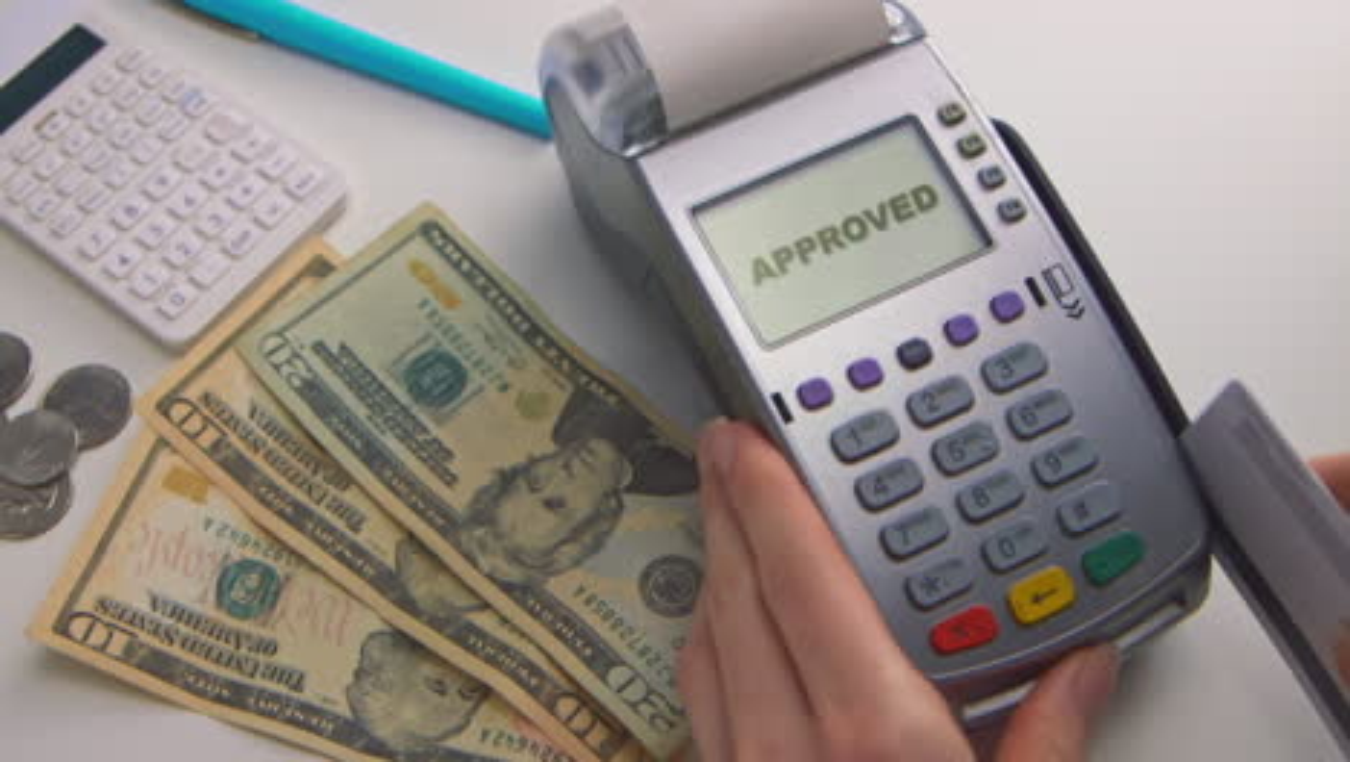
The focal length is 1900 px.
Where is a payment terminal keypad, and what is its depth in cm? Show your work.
Location: (982, 483)
Edge pixels: (912, 339), (1045, 619)
Size in pixels = √((1045 - 912)² + (619 - 339)²) = 310 px
Physical size ≈ 7.5 cm
Depth = focal length × physical size / size in pixels = 1900 × 7.5 / 310 = 46.0 cm
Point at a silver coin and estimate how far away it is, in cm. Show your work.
Location: (90, 402)
Edge pixels: (59, 379), (125, 425)
Size in pixels = √((125 - 59)² + (425 - 379)²) = 80 px
Physical size ≈ 2.3 cm
Depth = focal length × physical size / size in pixels = 1900 × 2.3 / 80 = 54.6 cm
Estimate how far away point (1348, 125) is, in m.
0.556
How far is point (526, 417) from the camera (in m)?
0.527
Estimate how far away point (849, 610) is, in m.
0.438
